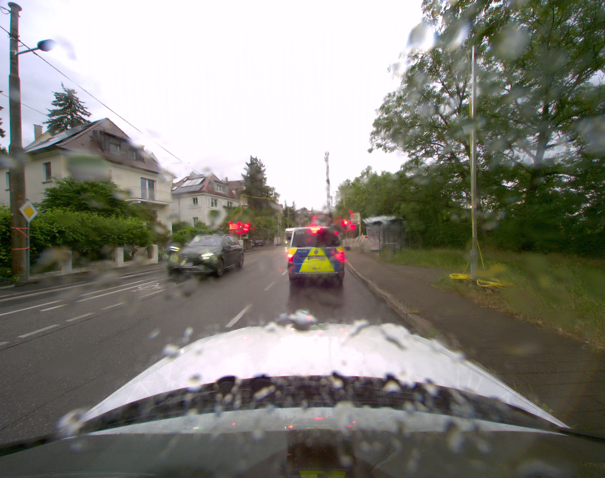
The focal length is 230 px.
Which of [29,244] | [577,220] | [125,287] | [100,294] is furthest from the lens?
[577,220]

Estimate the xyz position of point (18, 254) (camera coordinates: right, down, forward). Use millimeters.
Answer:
(-9795, 580, 7691)

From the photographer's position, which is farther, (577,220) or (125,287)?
(577,220)

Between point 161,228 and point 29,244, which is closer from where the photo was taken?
point 29,244

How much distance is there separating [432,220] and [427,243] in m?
1.89

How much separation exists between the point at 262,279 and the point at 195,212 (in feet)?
102

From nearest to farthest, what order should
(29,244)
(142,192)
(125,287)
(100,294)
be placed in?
1. (100,294)
2. (125,287)
3. (29,244)
4. (142,192)

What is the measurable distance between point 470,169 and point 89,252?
14468 millimetres

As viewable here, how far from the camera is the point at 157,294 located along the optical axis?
636 centimetres

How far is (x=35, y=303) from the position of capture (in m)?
5.66

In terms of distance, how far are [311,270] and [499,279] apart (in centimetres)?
456

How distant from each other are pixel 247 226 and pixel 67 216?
19548 millimetres

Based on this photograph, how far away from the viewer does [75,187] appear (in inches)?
548

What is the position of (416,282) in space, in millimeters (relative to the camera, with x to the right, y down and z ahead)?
(3285, 1327, 6787)

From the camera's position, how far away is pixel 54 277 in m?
8.78

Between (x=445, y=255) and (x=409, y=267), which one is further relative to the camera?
(x=445, y=255)

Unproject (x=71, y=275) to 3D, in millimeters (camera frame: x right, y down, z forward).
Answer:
(-9841, 1564, 9461)

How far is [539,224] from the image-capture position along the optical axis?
401 inches

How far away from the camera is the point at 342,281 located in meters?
7.01

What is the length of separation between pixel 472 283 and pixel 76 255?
14.9 meters

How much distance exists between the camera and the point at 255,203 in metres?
51.6

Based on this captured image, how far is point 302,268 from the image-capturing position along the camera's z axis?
714 centimetres

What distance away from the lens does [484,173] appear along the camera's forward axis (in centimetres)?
1047
